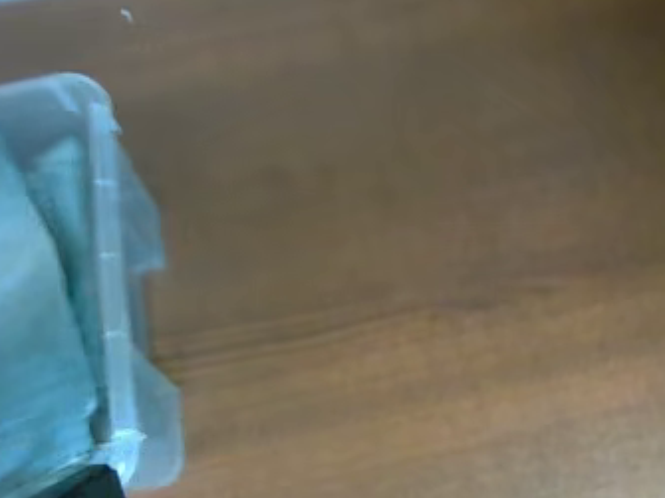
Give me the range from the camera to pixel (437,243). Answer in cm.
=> 52.8cm
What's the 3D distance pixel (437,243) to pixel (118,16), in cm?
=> 39.1cm
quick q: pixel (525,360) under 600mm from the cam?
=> yes
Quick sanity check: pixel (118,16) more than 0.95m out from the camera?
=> no
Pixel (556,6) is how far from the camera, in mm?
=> 613mm
